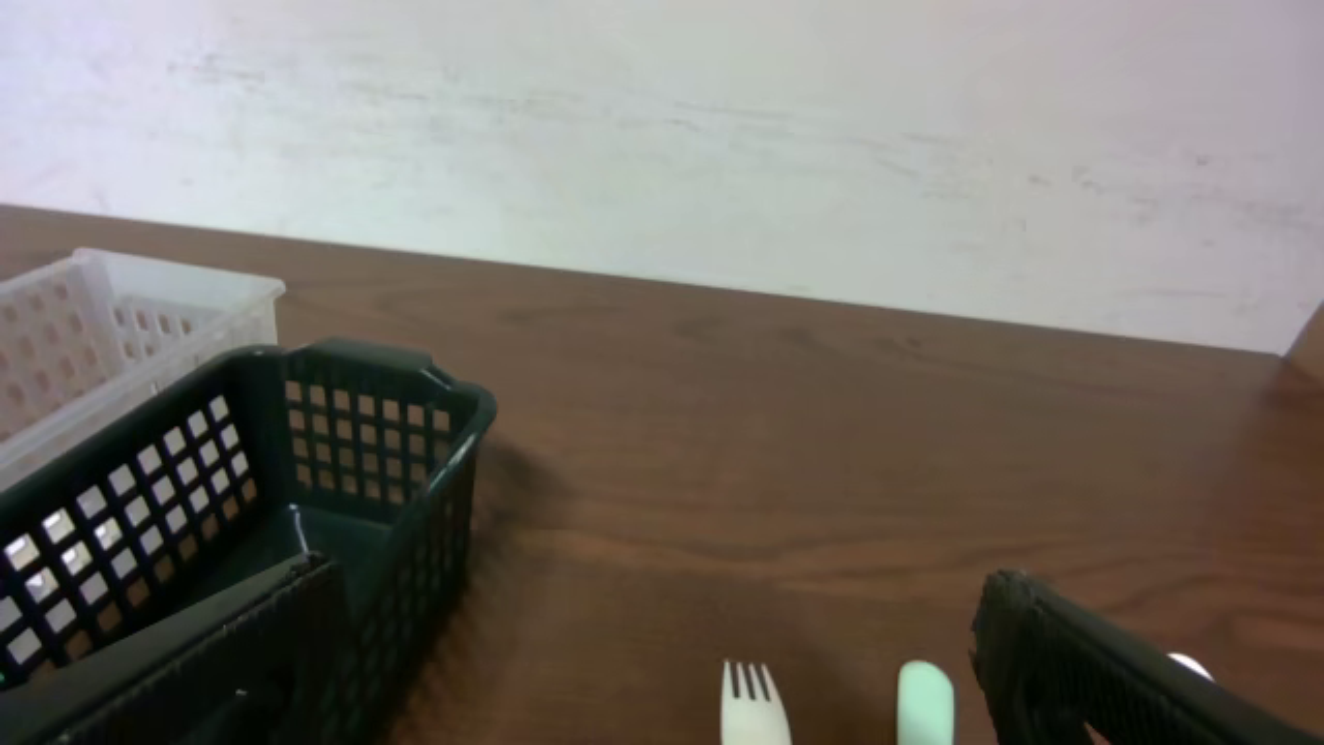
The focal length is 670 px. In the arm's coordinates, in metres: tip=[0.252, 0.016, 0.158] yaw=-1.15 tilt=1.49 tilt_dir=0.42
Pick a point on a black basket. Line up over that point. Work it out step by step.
Black basket: at (292, 462)
Spot straight below the gripper: below the picture
Offset right in the picture ≈ -0.173 m
Offset up in the picture ≈ 0.194 m
Picture right, in the arm's axes = (cos(yaw), sin(yaw)) = (cos(-1.15), sin(-1.15)) = (0.408, -0.913)
Picture up, in the arm's axes = (-sin(yaw), cos(yaw)) = (0.913, 0.408)
Move = offset right · picture right + offset up · picture up = -0.173 · (0.408, -0.913) + 0.194 · (0.913, 0.408) = (0.107, 0.237) m
Goal = tip + move = (0.252, 0.016) + (0.107, 0.237) = (0.359, 0.253) m
Length of the move = √(0.107² + 0.237²) = 0.260 m
Lined up to begin with (within 0.02 m)? 0.260 ≥ 0.02, so no
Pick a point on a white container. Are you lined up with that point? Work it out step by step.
White container: at (116, 319)
Spot straight below the gripper: below the picture
Offset right in the picture ≈ -0.284 m
Offset up in the picture ≈ 0.251 m
Picture right, in the arm's axes = (cos(yaw), sin(yaw)) = (cos(-1.15), sin(-1.15)) = (0.408, -0.913)
Picture up, in the arm's axes = (-sin(yaw), cos(yaw)) = (0.913, 0.408)
Move = offset right · picture right + offset up · picture up = -0.284 · (0.408, -0.913) + 0.251 · (0.913, 0.408) = (0.113, 0.362) m
Goal = tip + move = (0.252, 0.016) + (0.113, 0.362) = (0.365, 0.378) m
Length of the move = √(0.113² + 0.362²) = 0.379 m
Lined up (within 0.02 m)? 0.379 ≥ 0.02, so no
